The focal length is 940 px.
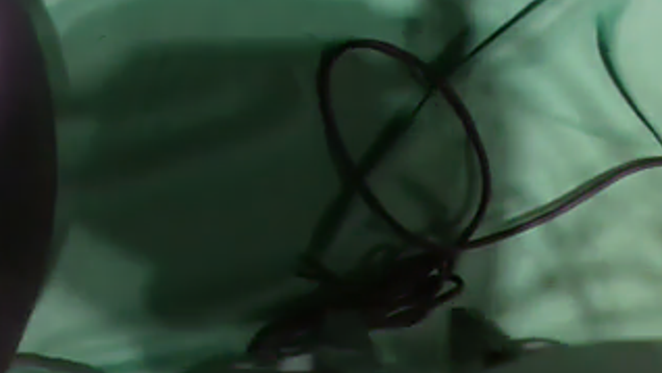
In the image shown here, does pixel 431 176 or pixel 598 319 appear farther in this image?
pixel 598 319

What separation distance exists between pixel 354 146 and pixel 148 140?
92 millimetres

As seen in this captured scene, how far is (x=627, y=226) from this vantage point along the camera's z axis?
453mm

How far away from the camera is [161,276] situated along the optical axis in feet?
1.428

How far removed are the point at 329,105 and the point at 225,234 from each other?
7.7cm

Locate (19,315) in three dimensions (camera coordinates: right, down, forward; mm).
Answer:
(-109, 45, 326)

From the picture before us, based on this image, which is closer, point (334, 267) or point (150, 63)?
point (150, 63)

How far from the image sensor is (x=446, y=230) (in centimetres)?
44.4

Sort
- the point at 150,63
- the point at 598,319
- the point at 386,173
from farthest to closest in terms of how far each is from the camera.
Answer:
the point at 598,319
the point at 386,173
the point at 150,63

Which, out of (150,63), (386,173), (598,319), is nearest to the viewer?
(150,63)

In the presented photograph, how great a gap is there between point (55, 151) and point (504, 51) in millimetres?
201

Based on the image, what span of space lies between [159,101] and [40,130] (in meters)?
0.098

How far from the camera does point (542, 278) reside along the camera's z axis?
0.458 meters

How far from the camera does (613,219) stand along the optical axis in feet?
1.481

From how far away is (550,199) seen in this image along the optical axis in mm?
443

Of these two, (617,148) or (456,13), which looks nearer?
(456,13)

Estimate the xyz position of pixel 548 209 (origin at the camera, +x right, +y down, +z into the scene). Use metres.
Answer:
(0.099, 0.010, 0.445)

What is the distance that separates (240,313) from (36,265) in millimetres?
140

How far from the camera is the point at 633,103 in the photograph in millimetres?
430

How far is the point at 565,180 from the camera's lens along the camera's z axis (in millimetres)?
441

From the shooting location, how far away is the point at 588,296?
1.527 ft

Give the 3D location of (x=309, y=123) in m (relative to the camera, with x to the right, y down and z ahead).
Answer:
(-0.010, -0.028, 0.418)

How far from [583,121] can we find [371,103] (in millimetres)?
95
